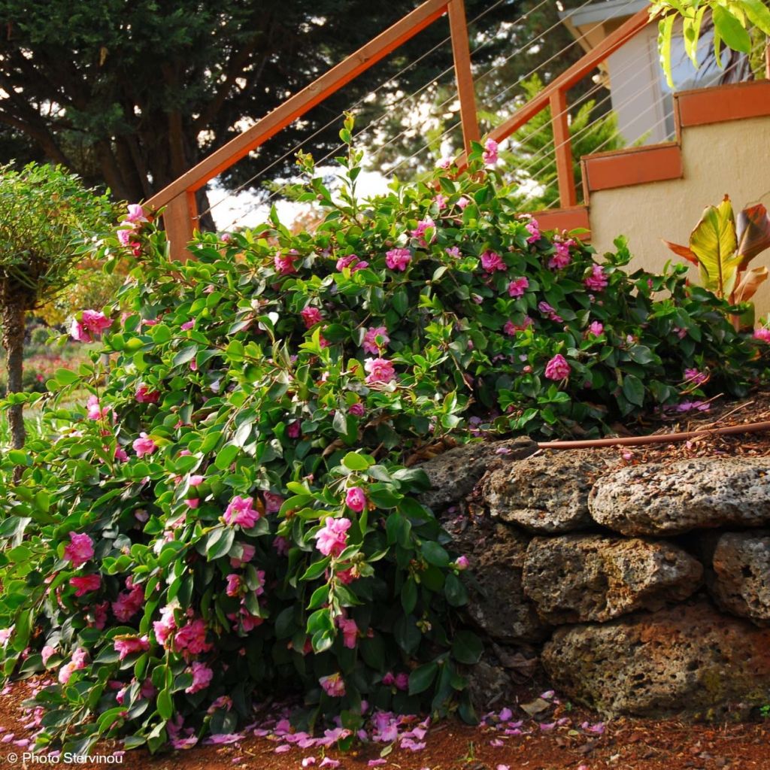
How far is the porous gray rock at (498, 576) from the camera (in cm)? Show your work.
Edges: (488, 524), (511, 642)
True size ≈ 30.6 cm
Size in pixels = √((511 - 488)² + (642 - 524)²) = 120 px
Focal length ≈ 910 px
Distance from the camera = focal length · true size / size in pixels = 910 · 30.6 / 120 = 232.1 cm
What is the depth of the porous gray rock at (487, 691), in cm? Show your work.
Edges: (482, 660), (482, 714)
True size ≈ 13.3 cm
Size in pixels = 714 - 660 = 54 px
Distance from the camera = focal length · true size / size in pixels = 910 · 13.3 / 54 = 224.1 cm
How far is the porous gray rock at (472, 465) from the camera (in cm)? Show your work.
Edges: (426, 500), (533, 441)
True size ≈ 34.0 cm
Size in pixels = √((533 - 426)² + (500 - 441)²) = 122 px
Distance from the camera = focal length · true size / size in pixels = 910 · 34.0 / 122 = 253.6 cm
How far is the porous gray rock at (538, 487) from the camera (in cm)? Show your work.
Edges: (482, 496), (610, 461)
True size ≈ 33.5 cm
Size in pixels = √((610 - 482)² + (496 - 461)²) = 133 px
Distance from the camera = focal length · true size / size in pixels = 910 · 33.5 / 133 = 229.2 cm
